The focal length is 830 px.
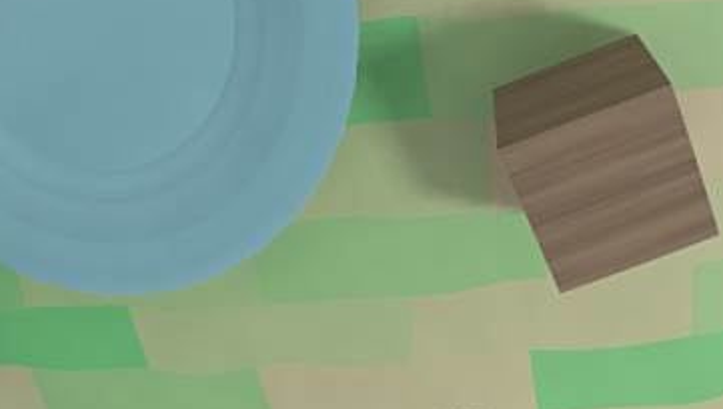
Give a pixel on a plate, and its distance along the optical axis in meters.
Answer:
[97,5], 0.257 meters

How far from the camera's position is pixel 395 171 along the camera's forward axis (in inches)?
10.83

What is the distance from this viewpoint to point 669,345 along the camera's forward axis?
29.5 centimetres

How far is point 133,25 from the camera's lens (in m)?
0.259

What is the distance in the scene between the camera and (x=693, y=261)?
27.8 cm

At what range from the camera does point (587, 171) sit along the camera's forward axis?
214 mm

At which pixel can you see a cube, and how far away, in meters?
[601,163], 0.213 meters
